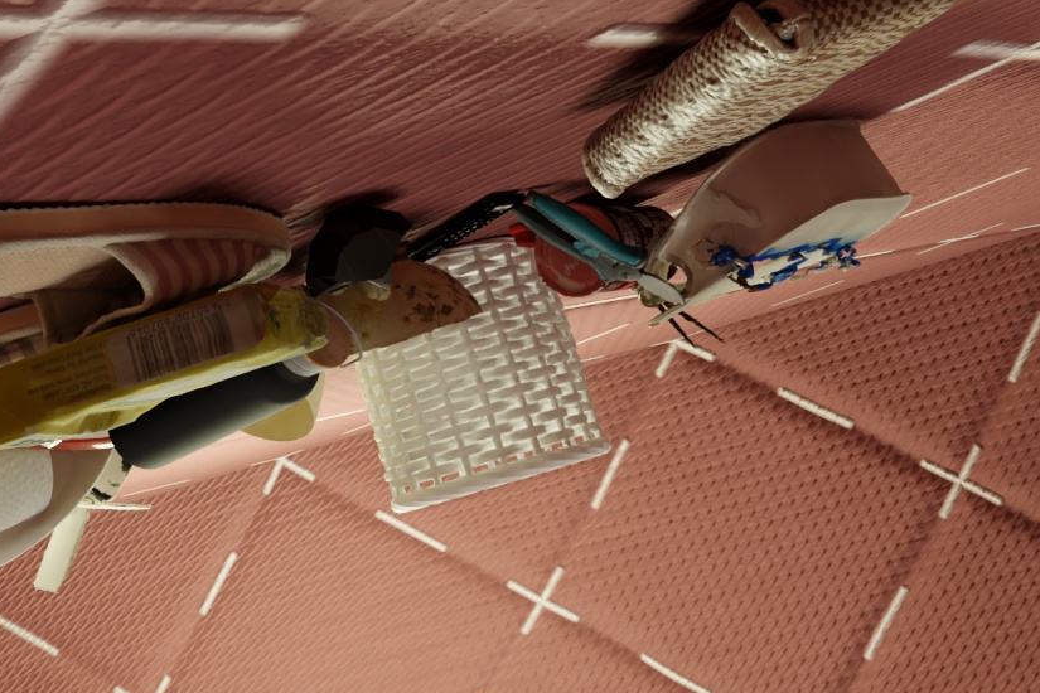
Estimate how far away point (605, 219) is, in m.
0.814
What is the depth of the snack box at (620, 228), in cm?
91.1
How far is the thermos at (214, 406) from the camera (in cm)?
74.9
